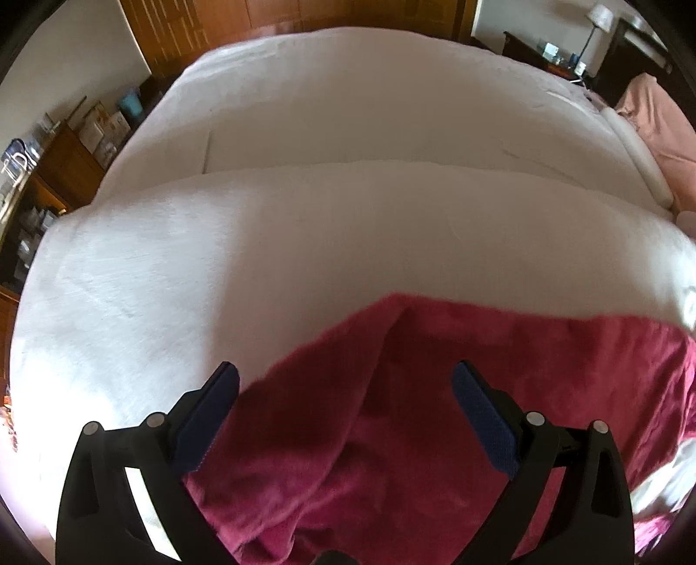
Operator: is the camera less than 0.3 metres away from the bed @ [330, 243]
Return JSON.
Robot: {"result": true}
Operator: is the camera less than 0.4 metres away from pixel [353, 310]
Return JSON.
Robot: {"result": true}
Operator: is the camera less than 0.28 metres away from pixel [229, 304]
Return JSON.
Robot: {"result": true}
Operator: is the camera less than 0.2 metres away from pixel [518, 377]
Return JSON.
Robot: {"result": true}
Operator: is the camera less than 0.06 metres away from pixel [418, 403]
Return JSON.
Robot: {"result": false}
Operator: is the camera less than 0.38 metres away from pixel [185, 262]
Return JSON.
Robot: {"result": true}
